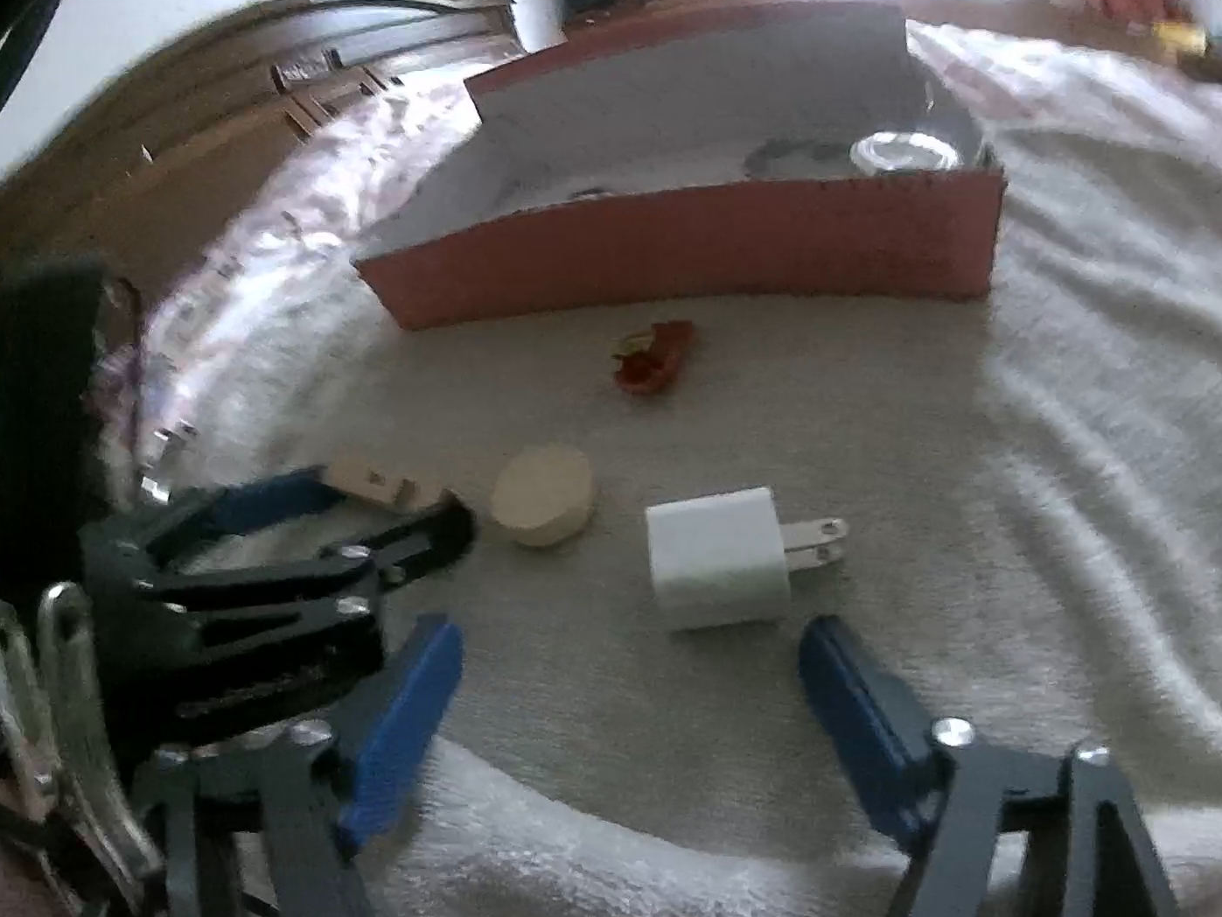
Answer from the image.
<question>How wide do my fingers need to spread to hold the white charger at [721, 556] (cm)? Answer in a sentence.</question>
<answer>My estimate is 2.9 cm.</answer>
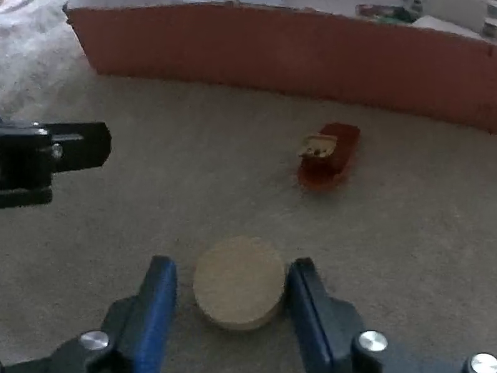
<question>How wide do my fingers need to spread to hold the round beige puck at [239, 283] (cm)? Answer in a sentence.</question>
<answer>My estimate is 2.9 cm.</answer>
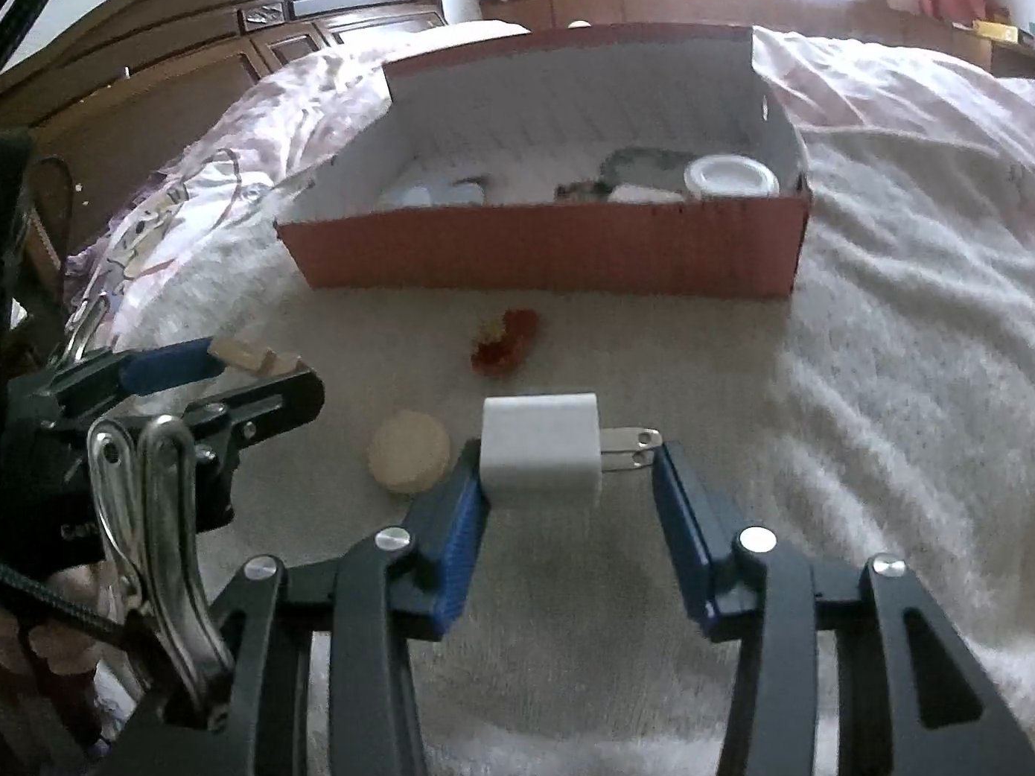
<question>How wide do my fingers need to spread to hold the small red toy at [504, 340] (cm)? Answer in a sentence.</question>
<answer>My estimate is 2.0 cm.</answer>
